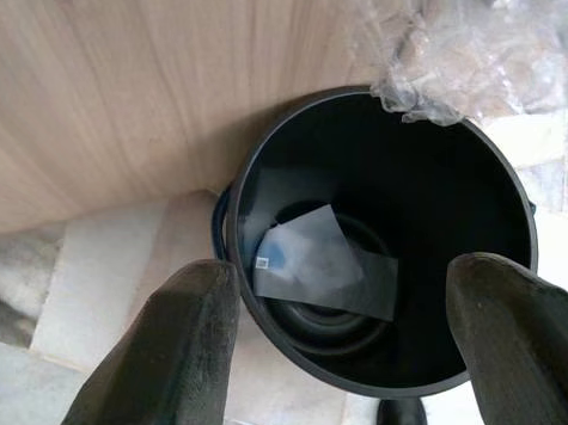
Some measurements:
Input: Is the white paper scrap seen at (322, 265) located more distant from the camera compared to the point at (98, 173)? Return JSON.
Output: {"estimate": true}
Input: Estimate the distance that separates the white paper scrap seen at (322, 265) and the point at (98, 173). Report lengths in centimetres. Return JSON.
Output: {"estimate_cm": 32.0}
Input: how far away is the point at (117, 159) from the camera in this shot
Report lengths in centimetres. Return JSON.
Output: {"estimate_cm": 49.7}
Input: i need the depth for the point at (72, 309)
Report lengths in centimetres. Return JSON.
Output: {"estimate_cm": 66.5}
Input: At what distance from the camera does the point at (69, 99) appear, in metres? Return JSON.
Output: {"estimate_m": 0.375}
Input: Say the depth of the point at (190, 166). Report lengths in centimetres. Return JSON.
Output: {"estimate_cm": 56.5}
